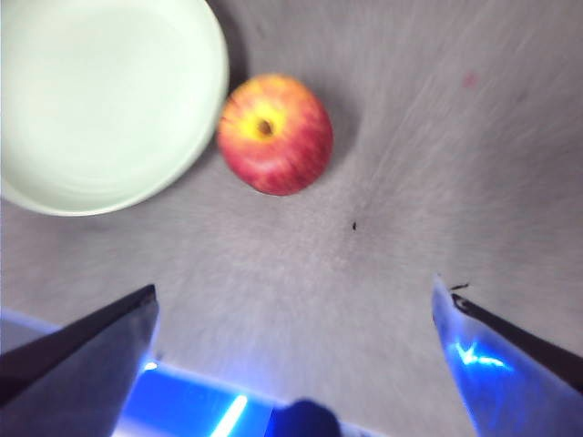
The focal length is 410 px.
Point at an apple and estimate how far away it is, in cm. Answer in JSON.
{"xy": [275, 134], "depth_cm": 23.8}
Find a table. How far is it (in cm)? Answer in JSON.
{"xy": [410, 182], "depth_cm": 28.7}
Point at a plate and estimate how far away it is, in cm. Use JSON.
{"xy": [101, 101], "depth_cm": 31.2}
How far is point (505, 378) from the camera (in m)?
0.10
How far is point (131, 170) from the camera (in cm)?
30.2
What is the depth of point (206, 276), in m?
0.29
